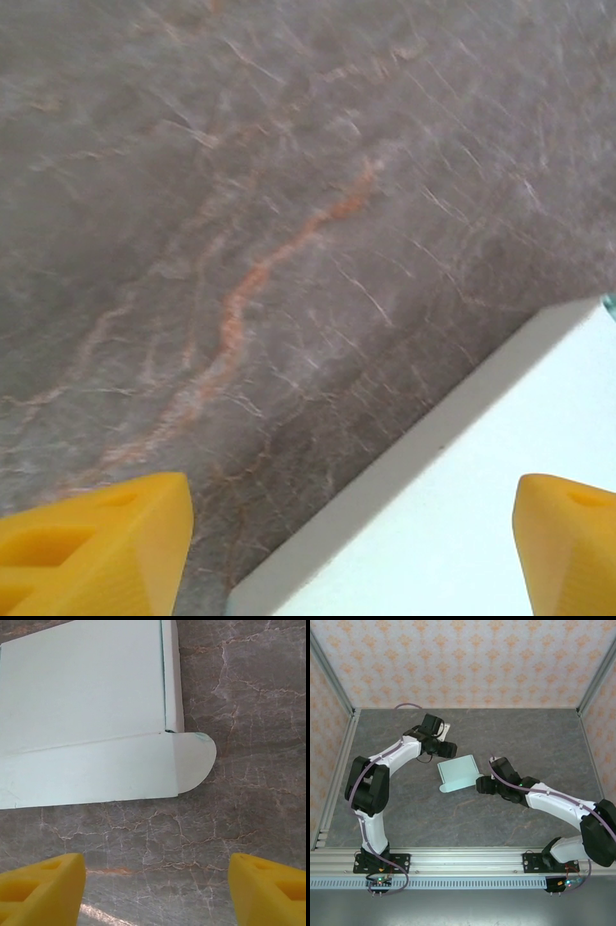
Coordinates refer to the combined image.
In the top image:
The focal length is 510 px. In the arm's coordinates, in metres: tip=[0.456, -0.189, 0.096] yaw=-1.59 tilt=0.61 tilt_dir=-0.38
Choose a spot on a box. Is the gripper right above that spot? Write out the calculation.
Box: at (544, 462)
Spot straight below the gripper: (297, 437)
Offset right in the picture ≈ 0.067 m
Offset up in the picture ≈ -0.005 m
Picture right, in the arm's axes = (cos(yaw), sin(yaw)) = (cos(-1.59), sin(-1.59)) = (-0.019, -1.000)
Picture up, in the arm's axes = (-sin(yaw), cos(yaw)) = (1.000, -0.019)
Move = offset right * picture right + offset up * picture up = 0.067 * (-0.019, -1.000) + (-0.005) * (1.000, -0.019) = (-0.006, -0.067) m
Target = tip + move = (0.456, -0.189) + (-0.006, -0.067) = (0.450, -0.256) m
Length of the move = sqrt((-0.006)^2 + (-0.067)^2) = 0.067 m
Lined up (within 0.02 m)? 0.067 >= 0.02, so no
